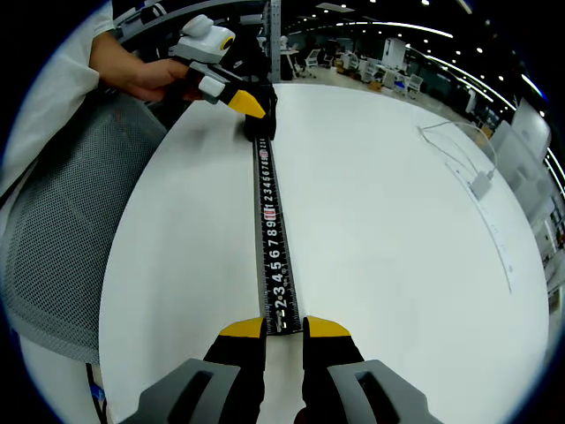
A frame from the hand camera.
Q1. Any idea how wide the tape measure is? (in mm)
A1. 26 mm.

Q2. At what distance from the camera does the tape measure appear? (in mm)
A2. 123 mm.

